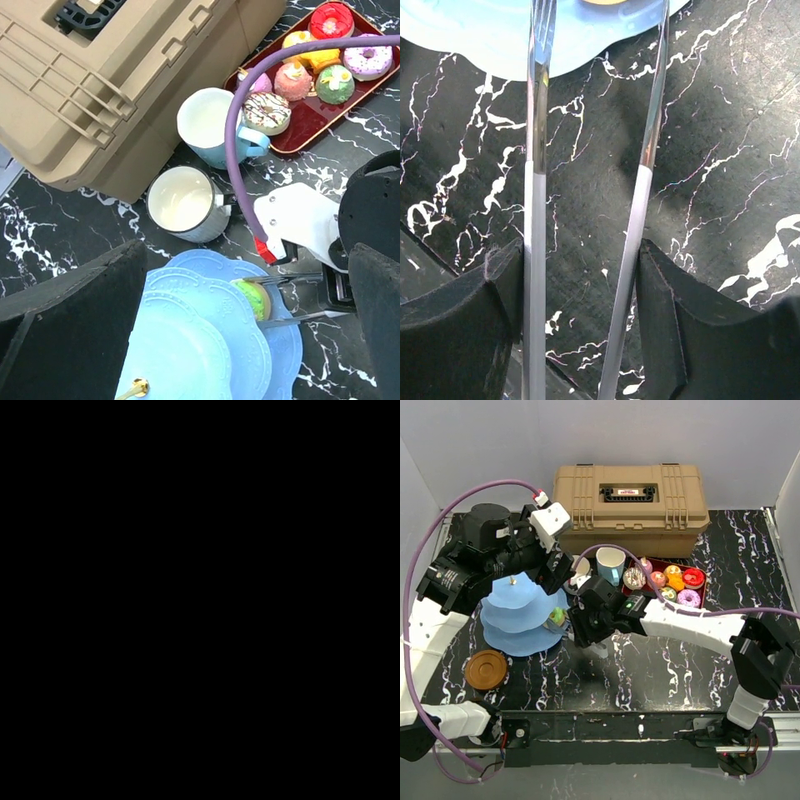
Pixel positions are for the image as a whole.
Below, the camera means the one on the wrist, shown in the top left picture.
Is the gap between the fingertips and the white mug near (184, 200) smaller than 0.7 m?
Yes.

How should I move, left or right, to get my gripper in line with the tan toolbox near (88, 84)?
Left.

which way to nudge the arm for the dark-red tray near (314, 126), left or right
Right.

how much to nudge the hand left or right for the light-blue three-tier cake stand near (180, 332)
Left 0.055 m.

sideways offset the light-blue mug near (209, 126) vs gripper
Left 0.050 m.

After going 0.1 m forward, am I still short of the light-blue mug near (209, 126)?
Yes.

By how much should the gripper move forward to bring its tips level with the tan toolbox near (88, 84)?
Roughly 0.240 m.

